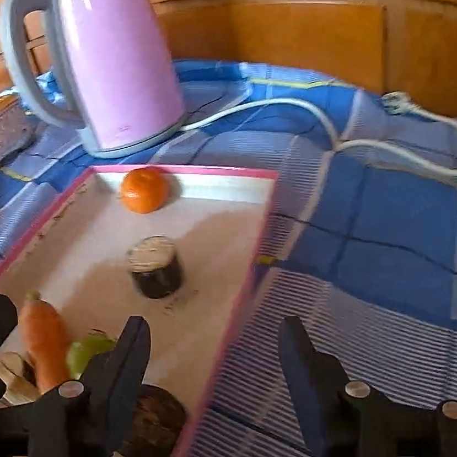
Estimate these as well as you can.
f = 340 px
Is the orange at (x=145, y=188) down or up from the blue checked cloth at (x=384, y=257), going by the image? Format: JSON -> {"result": "up"}
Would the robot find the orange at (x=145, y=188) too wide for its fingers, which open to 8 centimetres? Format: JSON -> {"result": false}
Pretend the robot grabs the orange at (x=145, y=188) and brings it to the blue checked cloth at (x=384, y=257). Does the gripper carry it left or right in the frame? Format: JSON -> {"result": "right"}
